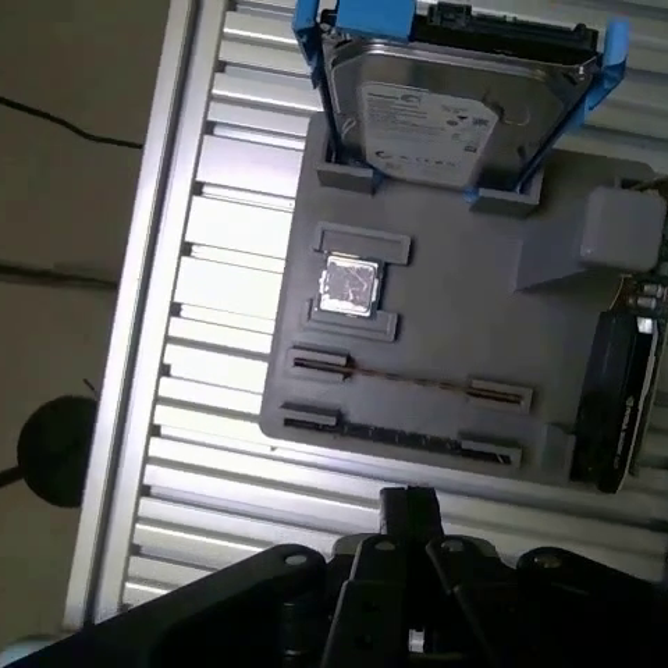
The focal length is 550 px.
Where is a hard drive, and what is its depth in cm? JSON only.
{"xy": [439, 117], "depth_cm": 24.1}
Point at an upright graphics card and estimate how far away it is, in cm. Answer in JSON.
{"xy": [626, 377], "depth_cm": 26.7}
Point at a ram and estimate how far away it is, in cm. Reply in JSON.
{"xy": [404, 380], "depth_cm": 34.0}
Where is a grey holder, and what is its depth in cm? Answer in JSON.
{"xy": [473, 320], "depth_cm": 33.9}
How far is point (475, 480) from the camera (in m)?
0.348
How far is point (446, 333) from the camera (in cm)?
33.9
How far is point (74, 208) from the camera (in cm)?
117.4
